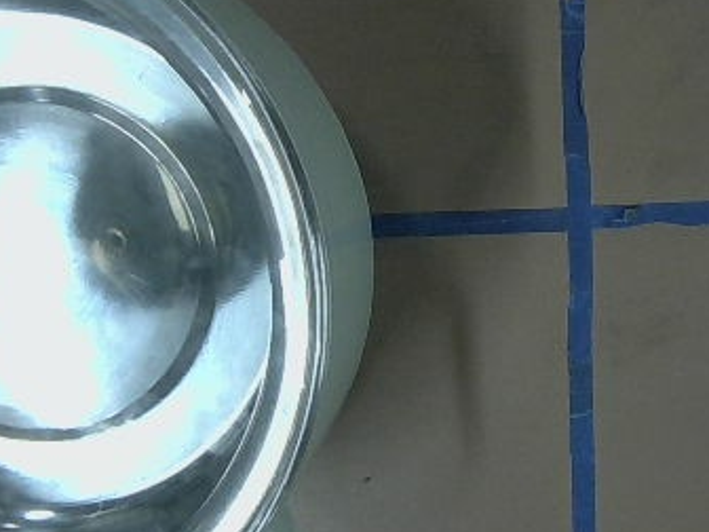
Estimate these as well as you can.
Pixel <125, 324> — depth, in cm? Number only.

37.0

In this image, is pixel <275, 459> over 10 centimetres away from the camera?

Yes

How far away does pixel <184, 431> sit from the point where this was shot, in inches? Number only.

14.7

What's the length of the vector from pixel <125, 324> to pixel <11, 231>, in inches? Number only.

2.0

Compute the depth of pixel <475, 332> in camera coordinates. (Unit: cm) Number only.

40.7

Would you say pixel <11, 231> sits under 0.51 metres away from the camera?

Yes

